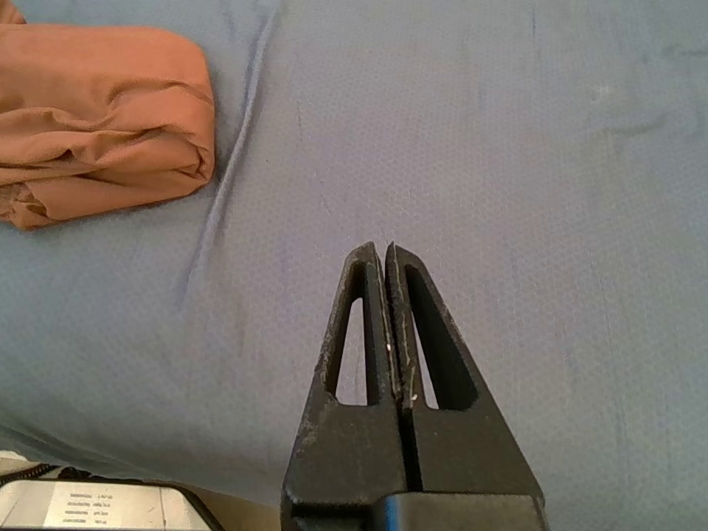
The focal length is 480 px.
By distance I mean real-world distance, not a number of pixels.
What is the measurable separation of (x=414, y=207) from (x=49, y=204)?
12.05 inches

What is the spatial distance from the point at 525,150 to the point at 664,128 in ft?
0.425

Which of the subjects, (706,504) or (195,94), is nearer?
(706,504)

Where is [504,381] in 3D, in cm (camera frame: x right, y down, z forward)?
(10.4, 8.1, 33.2)

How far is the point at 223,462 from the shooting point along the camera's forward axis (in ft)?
1.125

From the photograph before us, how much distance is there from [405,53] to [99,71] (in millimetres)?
291

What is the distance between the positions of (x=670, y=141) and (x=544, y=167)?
0.116 metres

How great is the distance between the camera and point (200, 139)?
40.2 centimetres

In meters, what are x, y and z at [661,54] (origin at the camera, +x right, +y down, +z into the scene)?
(0.303, -0.207, 0.473)

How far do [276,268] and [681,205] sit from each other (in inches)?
13.12

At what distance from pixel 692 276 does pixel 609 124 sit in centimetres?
15.5

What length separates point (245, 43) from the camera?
19.58 inches

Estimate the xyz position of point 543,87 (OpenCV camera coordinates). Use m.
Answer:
(0.181, -0.170, 0.458)

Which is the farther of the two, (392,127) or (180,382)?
(392,127)

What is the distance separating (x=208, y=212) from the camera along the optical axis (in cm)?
40.7

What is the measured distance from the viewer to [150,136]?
0.394 meters

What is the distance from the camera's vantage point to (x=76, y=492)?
59.2 cm

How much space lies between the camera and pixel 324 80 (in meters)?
0.470

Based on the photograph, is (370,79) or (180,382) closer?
(180,382)

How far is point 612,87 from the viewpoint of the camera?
455mm

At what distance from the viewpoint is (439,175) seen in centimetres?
41.4
